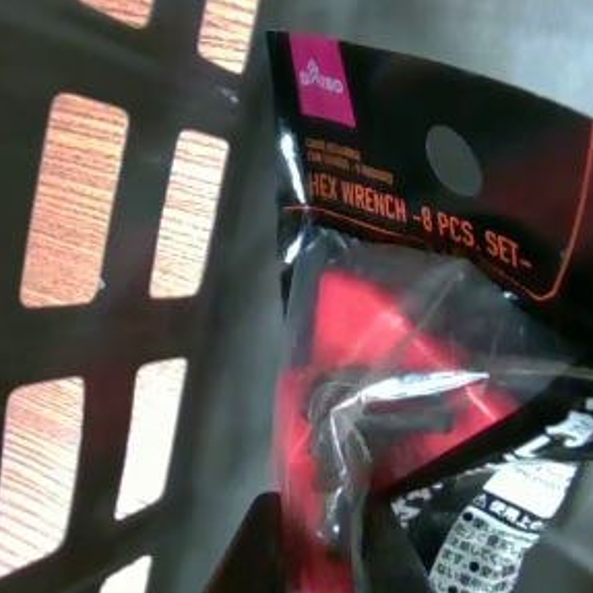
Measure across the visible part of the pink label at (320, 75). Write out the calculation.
Real size ≈ 1.2 cm
Edge pixels: (312, 36), (329, 119)
Size in the image = √((329 - 312)² + (119 - 36)²) = 85 px
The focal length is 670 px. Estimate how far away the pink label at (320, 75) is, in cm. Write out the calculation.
Depth = focal length · real size / size in the image = 670 · 1.2 / 85 = 9.5 cm
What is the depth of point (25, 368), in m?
0.081
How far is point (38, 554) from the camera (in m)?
0.091
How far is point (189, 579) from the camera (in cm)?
12.7
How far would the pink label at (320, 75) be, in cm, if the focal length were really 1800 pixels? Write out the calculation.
Depth = focal length · real size / size in the image = 1800 · 1.2 / 85 = 25.4 cm
